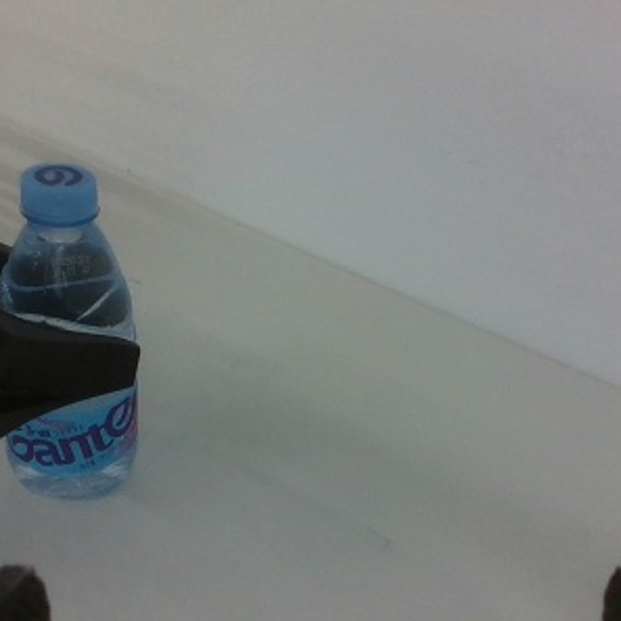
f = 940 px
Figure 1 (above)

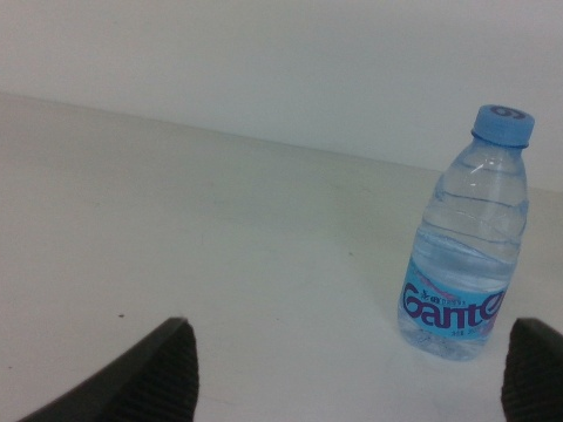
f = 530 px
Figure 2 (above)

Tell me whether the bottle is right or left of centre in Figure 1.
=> Left.
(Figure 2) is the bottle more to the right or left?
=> Right.
